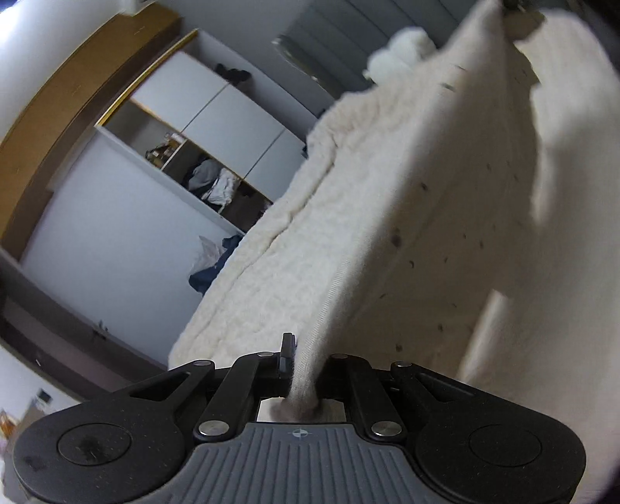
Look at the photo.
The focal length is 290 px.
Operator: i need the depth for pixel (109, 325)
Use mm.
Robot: 2316 millimeters
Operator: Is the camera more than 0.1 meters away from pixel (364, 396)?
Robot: no
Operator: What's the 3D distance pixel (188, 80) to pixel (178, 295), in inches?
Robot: 74 inches
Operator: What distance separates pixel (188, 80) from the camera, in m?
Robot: 1.85 meters
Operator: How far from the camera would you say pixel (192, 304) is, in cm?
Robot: 255 centimeters
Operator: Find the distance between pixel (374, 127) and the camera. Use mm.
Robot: 1125 millimeters
